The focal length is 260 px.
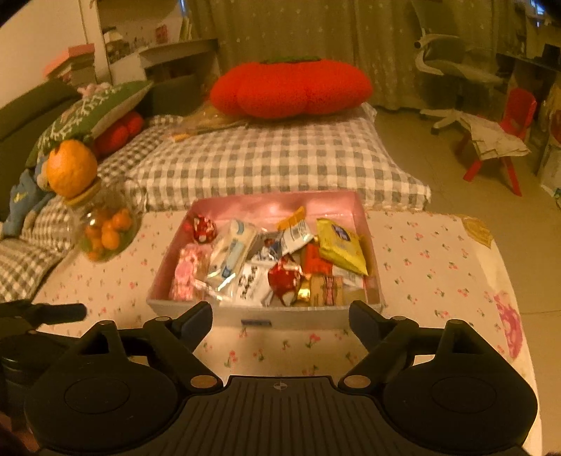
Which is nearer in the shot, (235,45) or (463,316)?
(463,316)

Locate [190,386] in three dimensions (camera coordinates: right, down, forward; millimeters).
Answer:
(-22, 35, 54)

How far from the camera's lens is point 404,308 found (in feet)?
0.896

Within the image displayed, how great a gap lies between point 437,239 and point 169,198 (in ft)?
1.540

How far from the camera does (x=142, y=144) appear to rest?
66.7 cm

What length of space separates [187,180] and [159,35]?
6.663 ft

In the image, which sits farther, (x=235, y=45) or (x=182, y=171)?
(x=235, y=45)

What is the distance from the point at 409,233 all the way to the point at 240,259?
245 millimetres

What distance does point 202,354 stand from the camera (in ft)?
0.864

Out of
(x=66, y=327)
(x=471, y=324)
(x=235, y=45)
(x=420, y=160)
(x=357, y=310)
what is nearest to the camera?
(x=357, y=310)

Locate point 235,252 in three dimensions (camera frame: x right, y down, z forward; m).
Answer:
(-0.056, 0.013, 0.318)

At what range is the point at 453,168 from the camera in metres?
1.084

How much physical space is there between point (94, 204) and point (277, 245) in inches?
12.96

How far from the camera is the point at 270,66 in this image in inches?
18.62

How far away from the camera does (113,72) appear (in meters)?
1.055

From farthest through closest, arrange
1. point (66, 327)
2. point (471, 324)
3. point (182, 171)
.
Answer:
point (182, 171) → point (66, 327) → point (471, 324)

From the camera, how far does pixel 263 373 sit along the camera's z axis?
242 mm

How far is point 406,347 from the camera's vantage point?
0.236ft

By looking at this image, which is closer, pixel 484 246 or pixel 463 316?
pixel 463 316

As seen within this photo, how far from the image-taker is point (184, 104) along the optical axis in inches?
31.48

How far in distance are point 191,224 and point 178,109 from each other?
2.100 ft

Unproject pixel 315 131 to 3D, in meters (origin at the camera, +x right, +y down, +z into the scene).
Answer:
(0.067, -0.217, 0.481)

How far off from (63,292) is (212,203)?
0.338 metres
